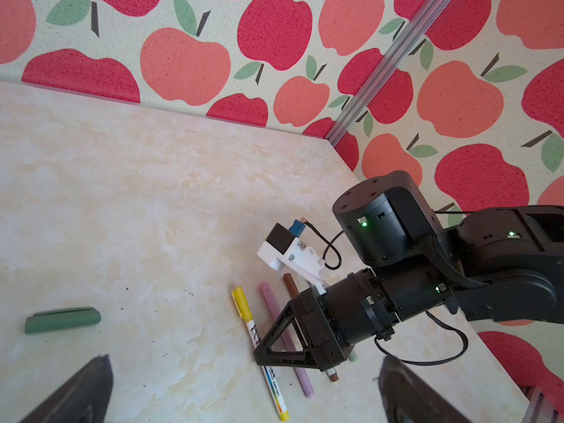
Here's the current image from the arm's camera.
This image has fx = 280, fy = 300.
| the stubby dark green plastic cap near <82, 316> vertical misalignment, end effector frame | down 11.2 centimetres |
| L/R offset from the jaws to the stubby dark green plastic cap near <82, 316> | left 15.1 centimetres |
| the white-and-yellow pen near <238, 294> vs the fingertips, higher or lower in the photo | higher |
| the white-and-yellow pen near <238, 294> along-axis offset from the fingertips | 20.9 centimetres |
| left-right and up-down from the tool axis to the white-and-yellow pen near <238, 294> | left 0.5 centimetres, down 15.9 centimetres |
